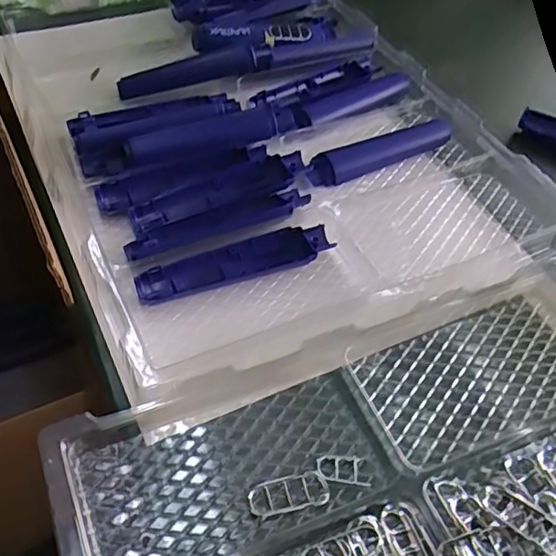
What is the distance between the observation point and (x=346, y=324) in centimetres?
43.8

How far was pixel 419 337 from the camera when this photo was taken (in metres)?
0.466

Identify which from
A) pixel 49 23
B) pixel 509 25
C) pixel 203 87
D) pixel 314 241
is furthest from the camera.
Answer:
pixel 509 25

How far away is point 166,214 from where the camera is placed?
19.89 inches

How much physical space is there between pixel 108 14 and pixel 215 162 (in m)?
0.355

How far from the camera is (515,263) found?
0.501m

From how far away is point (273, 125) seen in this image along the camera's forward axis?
576mm

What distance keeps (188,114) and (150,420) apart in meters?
0.312

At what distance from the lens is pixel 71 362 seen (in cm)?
86.0

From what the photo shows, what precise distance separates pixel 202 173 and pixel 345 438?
0.879 ft

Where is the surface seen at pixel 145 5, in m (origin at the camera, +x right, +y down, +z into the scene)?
(-0.177, -0.365, 0.773)

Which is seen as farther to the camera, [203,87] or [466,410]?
[203,87]

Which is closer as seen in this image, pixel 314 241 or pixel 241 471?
pixel 241 471

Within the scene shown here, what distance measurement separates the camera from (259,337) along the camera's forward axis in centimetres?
42.6

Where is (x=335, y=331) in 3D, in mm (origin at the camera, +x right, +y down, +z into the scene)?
(42, 40, 433)

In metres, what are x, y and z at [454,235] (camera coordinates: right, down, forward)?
(0.159, -0.038, 0.541)

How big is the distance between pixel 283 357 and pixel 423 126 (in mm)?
339

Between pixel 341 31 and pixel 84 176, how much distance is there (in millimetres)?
377

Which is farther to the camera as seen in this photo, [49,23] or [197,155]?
[49,23]

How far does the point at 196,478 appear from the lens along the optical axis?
0.377m

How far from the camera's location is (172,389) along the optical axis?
39.0cm

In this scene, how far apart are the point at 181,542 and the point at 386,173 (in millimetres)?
395

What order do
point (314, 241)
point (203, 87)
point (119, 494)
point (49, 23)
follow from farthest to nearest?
point (49, 23)
point (203, 87)
point (314, 241)
point (119, 494)
